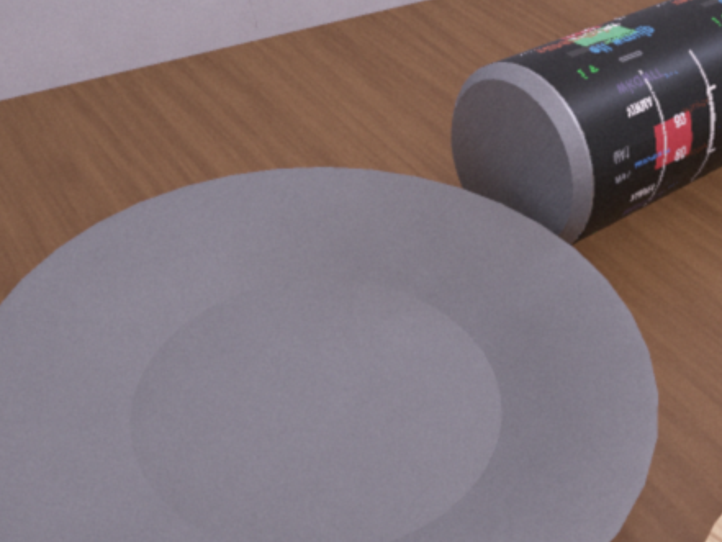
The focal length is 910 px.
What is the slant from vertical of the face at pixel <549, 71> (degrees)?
85°
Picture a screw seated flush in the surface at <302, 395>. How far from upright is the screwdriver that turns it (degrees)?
0°
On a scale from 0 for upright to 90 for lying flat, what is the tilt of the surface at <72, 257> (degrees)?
65°
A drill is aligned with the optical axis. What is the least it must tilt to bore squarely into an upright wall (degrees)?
39°
